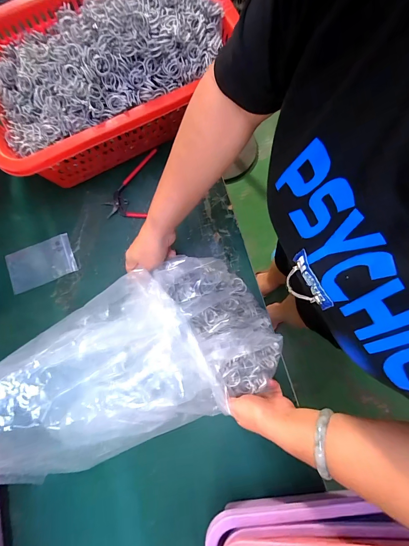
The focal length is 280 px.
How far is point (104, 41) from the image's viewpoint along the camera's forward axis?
381 mm

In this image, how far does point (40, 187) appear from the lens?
20.70 inches

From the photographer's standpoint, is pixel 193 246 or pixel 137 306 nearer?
pixel 137 306

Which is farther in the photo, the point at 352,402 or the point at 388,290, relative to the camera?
the point at 352,402

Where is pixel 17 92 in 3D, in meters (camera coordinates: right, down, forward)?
(-0.318, -0.308, 0.440)

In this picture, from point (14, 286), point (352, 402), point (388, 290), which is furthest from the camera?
point (352, 402)

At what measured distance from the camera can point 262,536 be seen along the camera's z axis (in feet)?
1.239

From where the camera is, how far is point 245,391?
0.440m

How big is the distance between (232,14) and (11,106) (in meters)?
0.410

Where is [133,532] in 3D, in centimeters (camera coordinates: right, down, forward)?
(-11.3, 40.0, 46.5)

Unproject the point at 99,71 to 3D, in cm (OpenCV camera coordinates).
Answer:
(-15.7, -30.1, 38.7)

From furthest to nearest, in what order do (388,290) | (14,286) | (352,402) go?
(352,402) > (14,286) > (388,290)

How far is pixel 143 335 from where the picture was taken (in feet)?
1.251

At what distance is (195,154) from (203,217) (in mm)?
208

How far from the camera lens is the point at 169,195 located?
36.1cm

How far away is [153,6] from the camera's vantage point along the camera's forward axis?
40.0 cm

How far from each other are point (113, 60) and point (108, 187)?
21.8 centimetres

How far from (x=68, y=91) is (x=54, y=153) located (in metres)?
0.096

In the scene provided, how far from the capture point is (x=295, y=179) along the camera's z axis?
226mm

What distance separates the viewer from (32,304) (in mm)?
506

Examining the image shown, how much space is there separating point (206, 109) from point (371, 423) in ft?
1.258

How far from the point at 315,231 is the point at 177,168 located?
0.198 metres
